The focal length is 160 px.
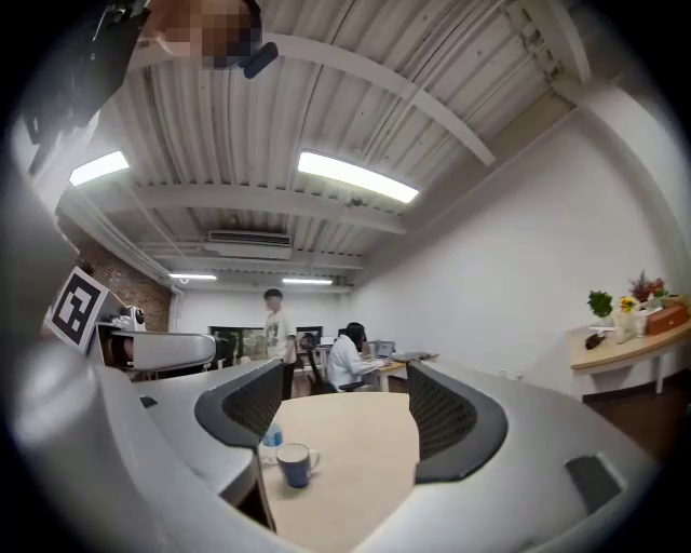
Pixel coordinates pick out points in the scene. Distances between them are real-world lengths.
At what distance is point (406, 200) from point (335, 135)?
1061mm

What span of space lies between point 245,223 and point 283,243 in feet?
2.67

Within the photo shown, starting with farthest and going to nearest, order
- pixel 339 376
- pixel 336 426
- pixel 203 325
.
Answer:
pixel 203 325 → pixel 339 376 → pixel 336 426

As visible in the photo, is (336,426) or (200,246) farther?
(200,246)

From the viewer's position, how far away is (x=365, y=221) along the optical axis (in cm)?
249.6

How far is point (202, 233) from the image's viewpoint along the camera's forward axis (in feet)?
8.37

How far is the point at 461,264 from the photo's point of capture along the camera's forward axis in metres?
1.99

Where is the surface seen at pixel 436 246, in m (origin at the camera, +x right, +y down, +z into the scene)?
(1.416, -0.529, 2.372)

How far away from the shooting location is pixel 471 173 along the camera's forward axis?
5.356 feet

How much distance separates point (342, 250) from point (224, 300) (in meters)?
4.05

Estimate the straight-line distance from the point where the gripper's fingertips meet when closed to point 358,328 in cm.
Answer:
175.7

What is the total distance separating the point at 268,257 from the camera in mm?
3188

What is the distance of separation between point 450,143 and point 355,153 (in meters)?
1.21

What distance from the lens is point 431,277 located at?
247.6cm

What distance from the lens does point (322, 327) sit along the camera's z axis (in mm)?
5477

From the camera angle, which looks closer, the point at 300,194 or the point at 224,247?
the point at 300,194

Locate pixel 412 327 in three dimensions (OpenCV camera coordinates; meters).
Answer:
(1.206, 0.876, 2.821)

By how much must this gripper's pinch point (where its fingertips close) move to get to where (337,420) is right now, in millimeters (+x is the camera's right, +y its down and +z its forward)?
(-35, 547, 464)

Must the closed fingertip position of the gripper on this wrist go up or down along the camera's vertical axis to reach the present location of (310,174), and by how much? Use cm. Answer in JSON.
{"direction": "up", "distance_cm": 143.5}

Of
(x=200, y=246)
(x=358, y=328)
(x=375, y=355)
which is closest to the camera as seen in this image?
(x=358, y=328)

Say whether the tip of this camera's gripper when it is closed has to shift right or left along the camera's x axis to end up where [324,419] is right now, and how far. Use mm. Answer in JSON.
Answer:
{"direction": "left", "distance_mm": 93}

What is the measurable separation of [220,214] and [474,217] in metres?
3.88

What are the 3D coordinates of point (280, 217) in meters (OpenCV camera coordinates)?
(-1.165, -1.087, 2.617)

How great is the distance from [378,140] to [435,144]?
0.74m

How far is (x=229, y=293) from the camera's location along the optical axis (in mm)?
4545

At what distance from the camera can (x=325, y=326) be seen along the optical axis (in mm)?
5530

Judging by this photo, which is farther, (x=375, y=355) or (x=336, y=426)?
(x=375, y=355)
